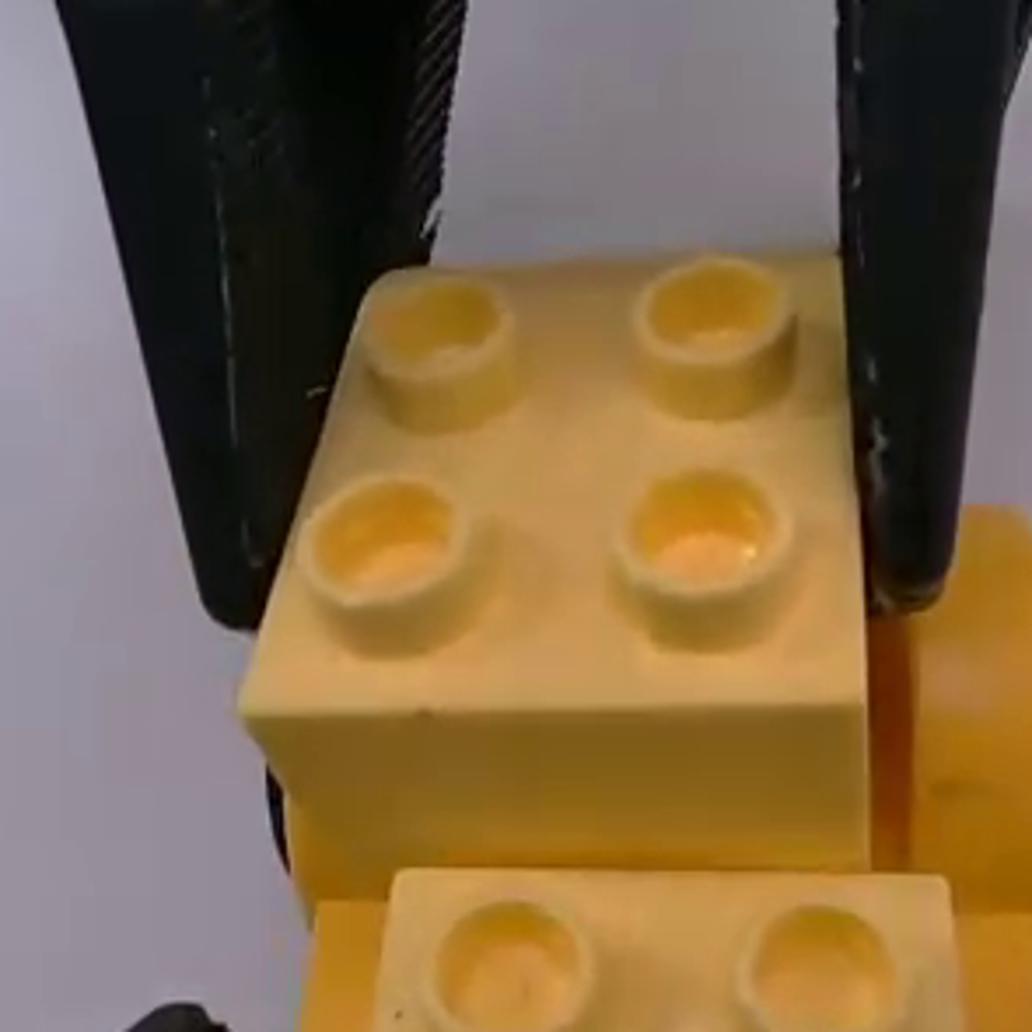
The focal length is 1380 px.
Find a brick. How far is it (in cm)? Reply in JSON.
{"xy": [554, 736], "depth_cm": 7.2}
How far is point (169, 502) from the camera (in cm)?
15.1
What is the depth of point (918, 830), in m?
0.095
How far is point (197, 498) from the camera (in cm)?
7.7
